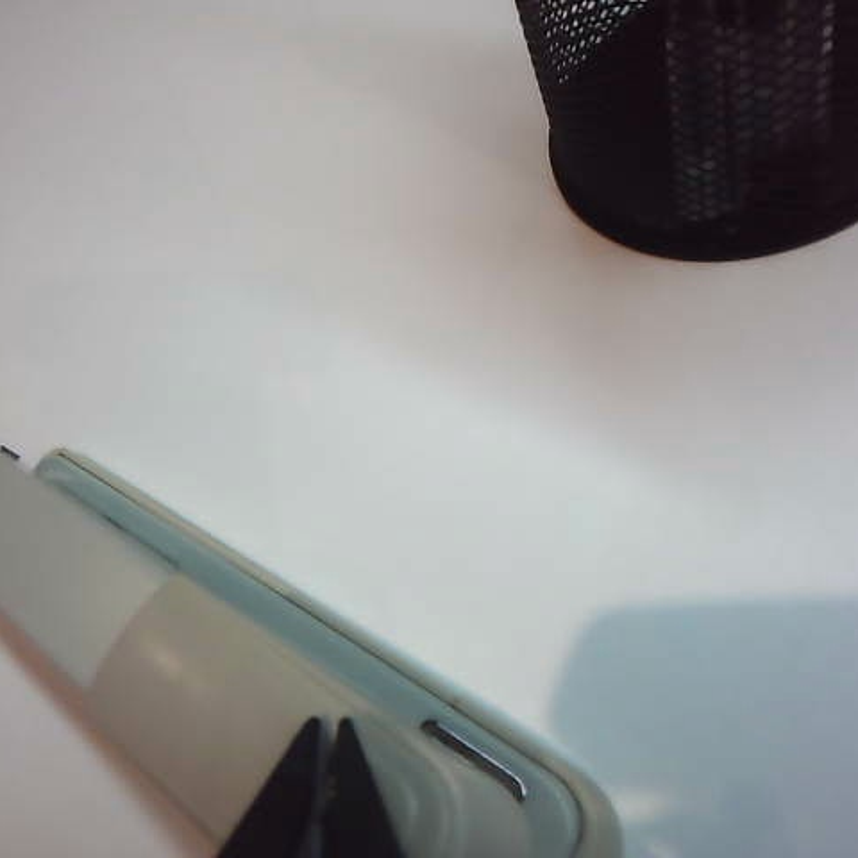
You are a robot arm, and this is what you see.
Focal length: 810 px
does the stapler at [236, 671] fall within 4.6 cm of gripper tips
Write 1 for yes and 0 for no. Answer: 1
